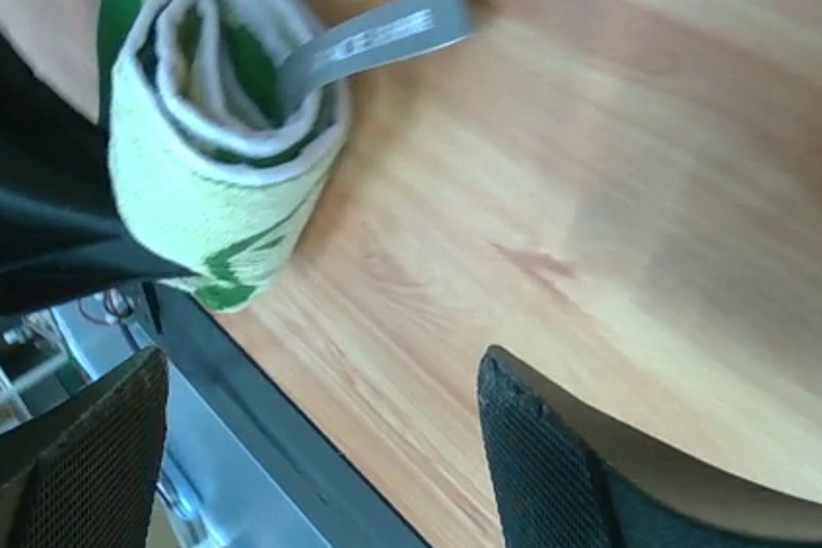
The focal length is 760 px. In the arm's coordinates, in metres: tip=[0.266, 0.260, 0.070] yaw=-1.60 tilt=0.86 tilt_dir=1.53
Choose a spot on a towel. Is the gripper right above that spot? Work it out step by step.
Towel: at (218, 170)
Going straight down, the gripper lands at: (517, 227)
Error right in the picture ≈ -0.063 m
Error up in the picture ≈ -0.001 m
Picture right, in the arm's axes = (cos(yaw), sin(yaw)) = (cos(-1.60), sin(-1.60)) = (-0.029, -1.000)
Picture up, in the arm's axes = (-sin(yaw), cos(yaw)) = (1.000, -0.029)
Move = error right × picture right + error up × picture up = -0.063 × (-0.029, -1.000) + (-0.001) × (1.000, -0.029) = (0.001, 0.063) m
Target = tip + move = (0.266, 0.260) + (0.001, 0.063) = (0.267, 0.323) m
Length of the move = √(0.001² + 0.063²) = 0.063 m
Lined up (within 0.02 m)? 0.063 ≥ 0.02, so no
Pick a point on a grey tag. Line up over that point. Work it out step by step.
Grey tag: at (430, 18)
Going straight down, the gripper lands at: (517, 227)
Error right in the picture ≈ -0.026 m
Error up in the picture ≈ 0.045 m
Picture right, in the arm's axes = (cos(yaw), sin(yaw)) = (cos(-1.60), sin(-1.60)) = (-0.029, -1.000)
Picture up, in the arm's axes = (-sin(yaw), cos(yaw)) = (1.000, -0.029)
Move = error right × picture right + error up × picture up = -0.026 × (-0.029, -1.000) + 0.045 × (1.000, -0.029) = (0.046, 0.025) m
Target = tip + move = (0.266, 0.260) + (0.046, 0.025) = (0.312, 0.285) m
Length of the move = √(0.046² + 0.025²) = 0.052 m
Lined up already (within 0.02 m)? 0.052 ≥ 0.02, so no
